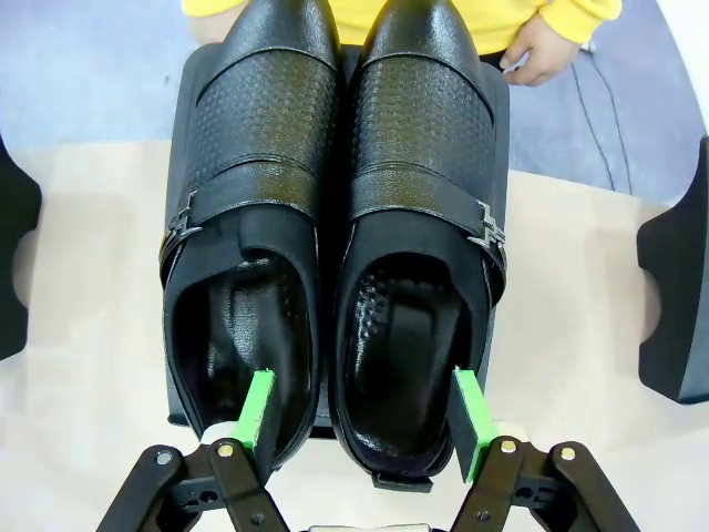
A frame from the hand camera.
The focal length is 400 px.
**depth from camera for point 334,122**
about 178 mm

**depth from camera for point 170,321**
about 145 mm

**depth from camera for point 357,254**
about 138 mm

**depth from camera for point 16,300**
about 280 mm

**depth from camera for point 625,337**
about 323 mm

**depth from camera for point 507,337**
about 318 mm

